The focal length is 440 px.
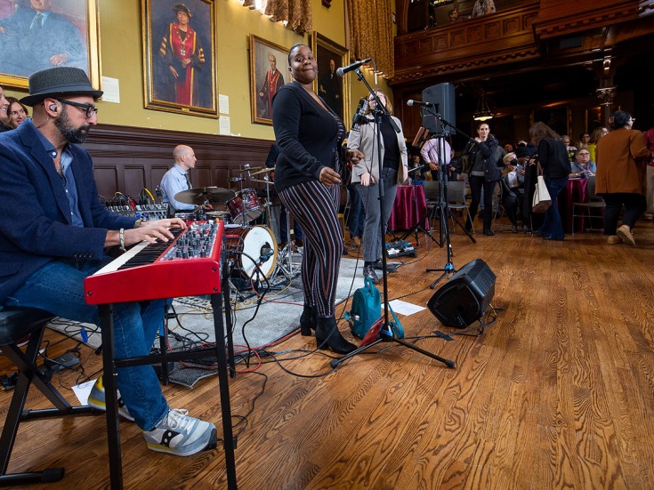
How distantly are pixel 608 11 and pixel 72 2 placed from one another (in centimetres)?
848

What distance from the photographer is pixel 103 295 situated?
1093mm

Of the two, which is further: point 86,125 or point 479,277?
point 479,277

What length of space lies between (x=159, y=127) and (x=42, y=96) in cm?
349

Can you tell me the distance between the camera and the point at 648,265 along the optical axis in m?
4.57

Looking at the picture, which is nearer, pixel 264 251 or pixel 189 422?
pixel 189 422

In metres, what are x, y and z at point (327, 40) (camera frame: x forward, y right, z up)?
(7.98, -0.01, 3.72)

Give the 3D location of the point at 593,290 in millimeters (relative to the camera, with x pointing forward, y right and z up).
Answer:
(3688, 2140, -368)

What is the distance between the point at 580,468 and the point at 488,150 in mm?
5485

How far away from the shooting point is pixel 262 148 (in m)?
6.46

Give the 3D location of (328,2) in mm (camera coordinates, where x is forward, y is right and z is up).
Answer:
(7927, 18, 4390)

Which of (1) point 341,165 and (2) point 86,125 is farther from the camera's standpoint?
(1) point 341,165

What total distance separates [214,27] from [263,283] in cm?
352

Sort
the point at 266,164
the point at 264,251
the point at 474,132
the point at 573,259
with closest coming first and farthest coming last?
the point at 264,251 < the point at 573,259 < the point at 266,164 < the point at 474,132

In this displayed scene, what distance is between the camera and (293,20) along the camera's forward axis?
272 inches

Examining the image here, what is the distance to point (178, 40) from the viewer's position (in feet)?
16.3

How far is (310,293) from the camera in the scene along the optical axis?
8.33 feet

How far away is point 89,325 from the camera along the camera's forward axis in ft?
10.6

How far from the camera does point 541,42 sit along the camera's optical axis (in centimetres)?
905

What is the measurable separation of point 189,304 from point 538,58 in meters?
9.39

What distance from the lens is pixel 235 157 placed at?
597cm

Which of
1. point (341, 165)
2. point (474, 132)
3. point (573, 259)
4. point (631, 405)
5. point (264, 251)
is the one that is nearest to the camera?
point (631, 405)

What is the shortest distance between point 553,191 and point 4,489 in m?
6.85
